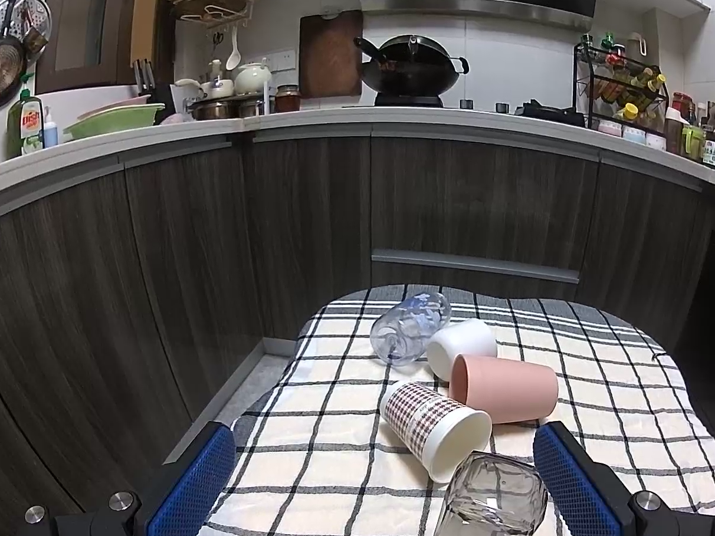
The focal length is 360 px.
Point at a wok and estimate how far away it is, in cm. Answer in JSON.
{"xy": [409, 69], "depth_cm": 86.9}
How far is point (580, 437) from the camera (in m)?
0.343
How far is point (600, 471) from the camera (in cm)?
7.5
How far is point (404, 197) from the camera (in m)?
0.901
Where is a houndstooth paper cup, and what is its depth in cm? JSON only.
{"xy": [436, 429], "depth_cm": 28.2}
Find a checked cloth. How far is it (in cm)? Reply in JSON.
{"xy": [330, 512], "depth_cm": 27.3}
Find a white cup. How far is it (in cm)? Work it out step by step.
Pixel: (462, 344)
Edges: (428, 363), (492, 329)
Size in pixels = √((492 − 428)² + (363 − 329)²) = 72 px
True size ≈ 8.6 cm
Distance from the camera = focal length × true size ÷ size in pixels = 360 × 8.6 ÷ 72 = 43.0 cm
